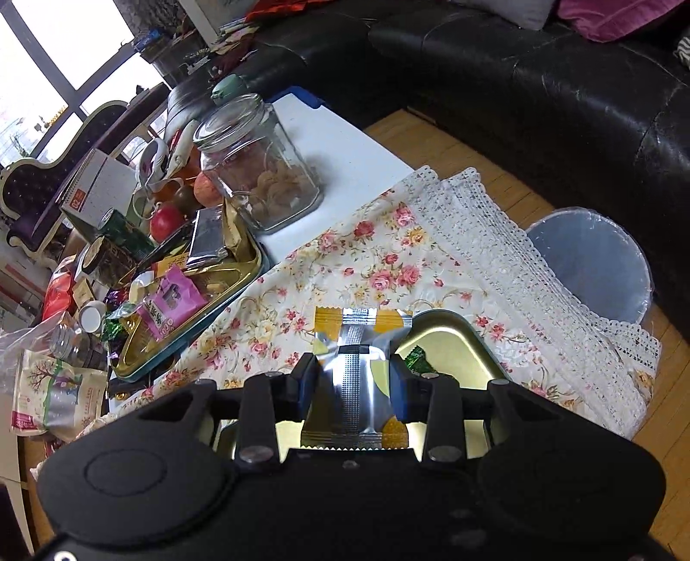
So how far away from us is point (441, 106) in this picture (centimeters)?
78.0 cm
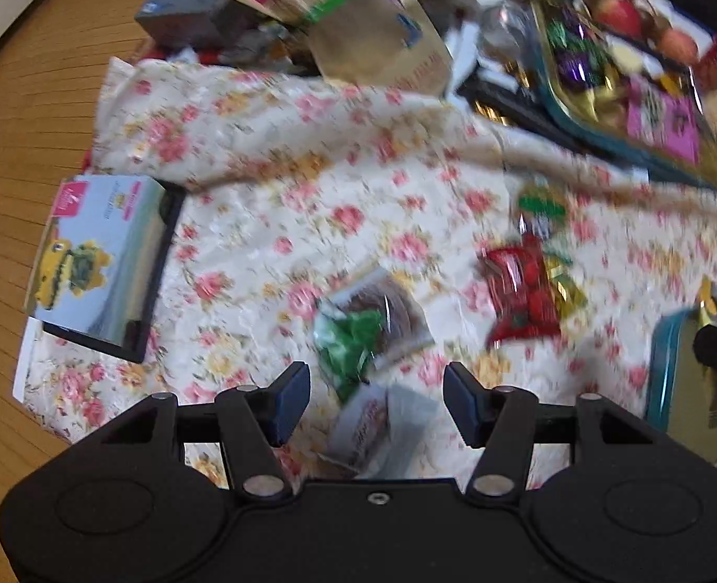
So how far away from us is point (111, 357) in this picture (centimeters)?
27.9 cm
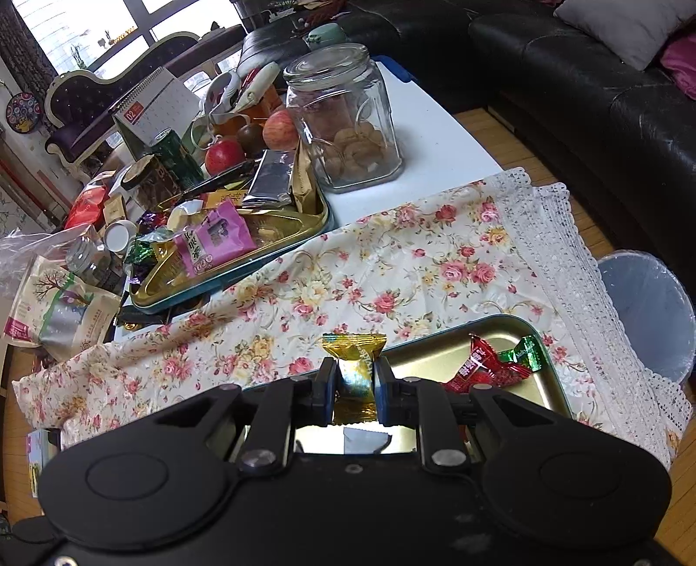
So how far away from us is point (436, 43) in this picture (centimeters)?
72.7 cm
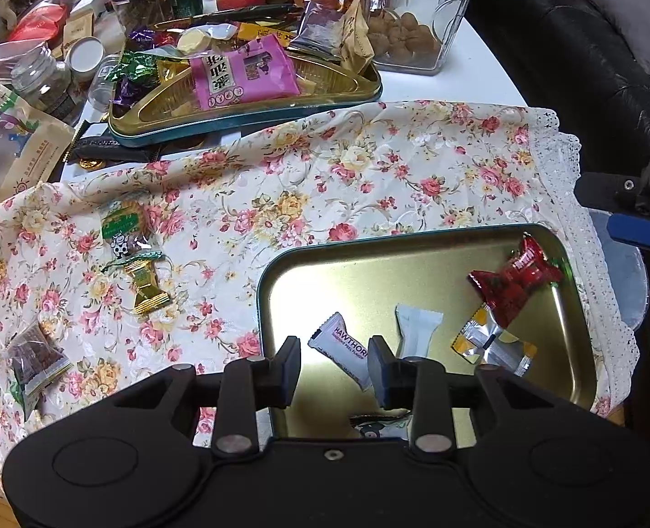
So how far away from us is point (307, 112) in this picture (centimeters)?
32.5 cm
